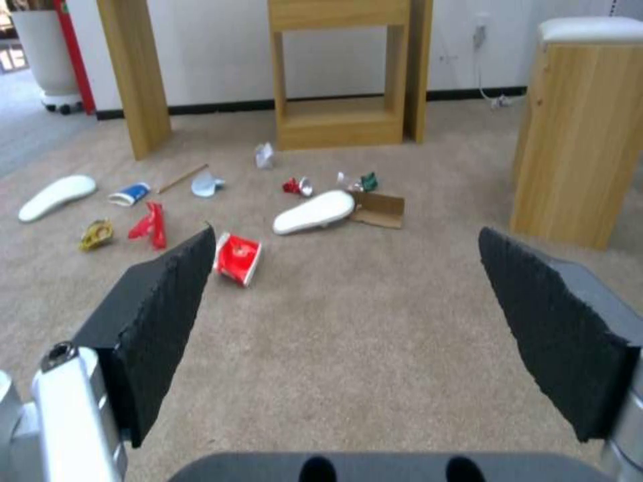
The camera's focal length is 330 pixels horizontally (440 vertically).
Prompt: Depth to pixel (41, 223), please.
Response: Maybe 110.6 cm.

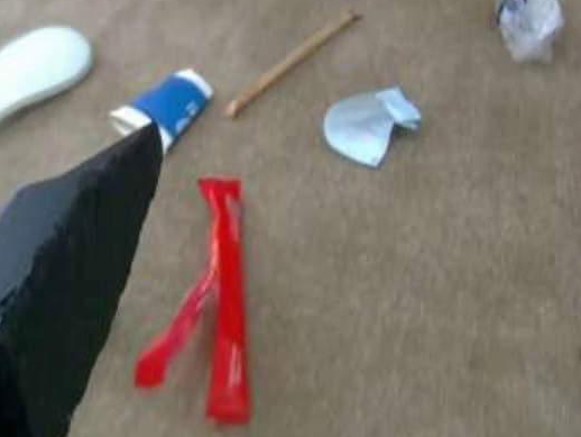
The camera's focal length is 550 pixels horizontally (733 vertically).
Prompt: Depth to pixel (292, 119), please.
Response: Maybe 72.8 cm.

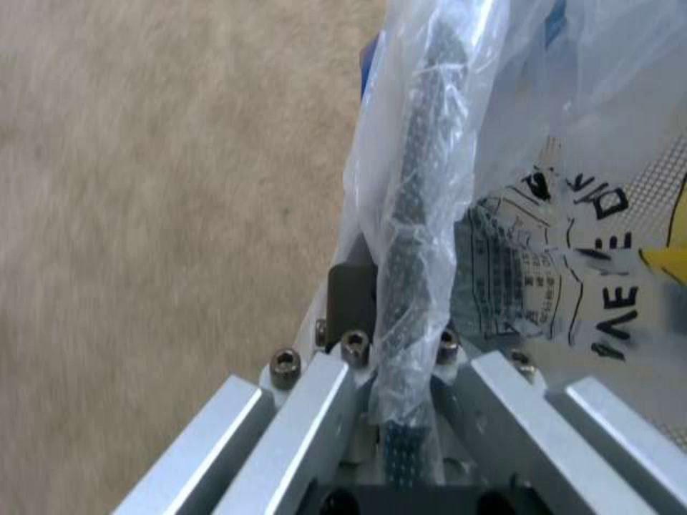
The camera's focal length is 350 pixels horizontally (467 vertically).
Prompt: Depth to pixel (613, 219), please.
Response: Maybe 21.5 cm.

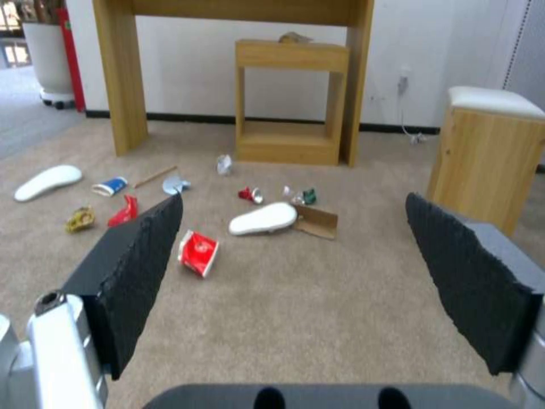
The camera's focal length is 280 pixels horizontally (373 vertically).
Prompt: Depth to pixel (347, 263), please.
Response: Maybe 91.6 cm.

